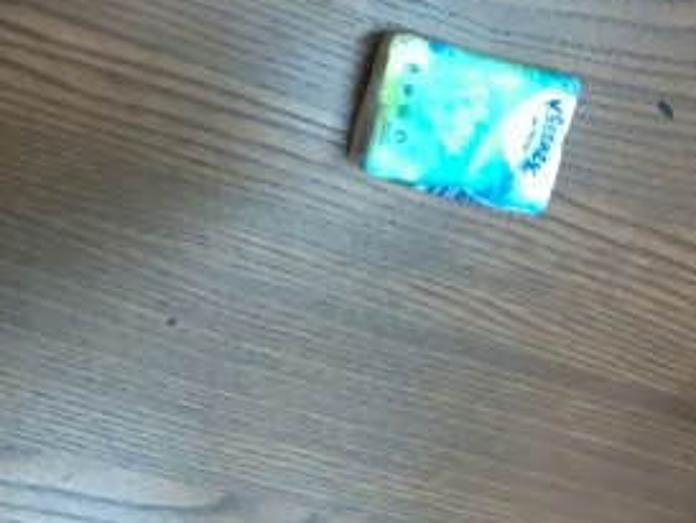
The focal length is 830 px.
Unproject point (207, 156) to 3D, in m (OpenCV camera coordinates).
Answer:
(-0.053, -0.040, 0.311)

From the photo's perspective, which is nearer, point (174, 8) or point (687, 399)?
point (174, 8)

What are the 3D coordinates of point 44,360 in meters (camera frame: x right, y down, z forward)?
(-0.116, 0.038, 0.321)

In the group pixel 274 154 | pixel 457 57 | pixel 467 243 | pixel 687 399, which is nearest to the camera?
pixel 457 57

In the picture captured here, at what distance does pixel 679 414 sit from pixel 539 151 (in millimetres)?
157

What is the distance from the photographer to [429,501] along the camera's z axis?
0.368 meters

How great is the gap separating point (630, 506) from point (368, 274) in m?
0.171

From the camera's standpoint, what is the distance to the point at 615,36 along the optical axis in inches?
12.94

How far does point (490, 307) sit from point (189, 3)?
0.562ft

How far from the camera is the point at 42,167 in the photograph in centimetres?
30.2

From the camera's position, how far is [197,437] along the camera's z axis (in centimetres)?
34.0

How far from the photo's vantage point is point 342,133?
31.8 centimetres

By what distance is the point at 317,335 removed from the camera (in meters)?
0.338

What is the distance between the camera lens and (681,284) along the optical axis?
364 millimetres

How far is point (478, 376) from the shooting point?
1.169ft

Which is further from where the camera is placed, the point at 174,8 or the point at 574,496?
the point at 574,496

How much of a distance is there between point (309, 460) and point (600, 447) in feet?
0.432

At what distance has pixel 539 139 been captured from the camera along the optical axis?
302 millimetres

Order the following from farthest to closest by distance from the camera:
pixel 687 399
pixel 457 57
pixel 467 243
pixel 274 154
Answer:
1. pixel 687 399
2. pixel 467 243
3. pixel 274 154
4. pixel 457 57

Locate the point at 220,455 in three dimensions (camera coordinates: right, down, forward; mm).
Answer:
(-52, 78, 344)

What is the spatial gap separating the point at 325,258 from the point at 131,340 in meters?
0.082

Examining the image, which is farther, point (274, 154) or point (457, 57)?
point (274, 154)

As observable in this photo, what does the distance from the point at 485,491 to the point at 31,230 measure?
220 mm
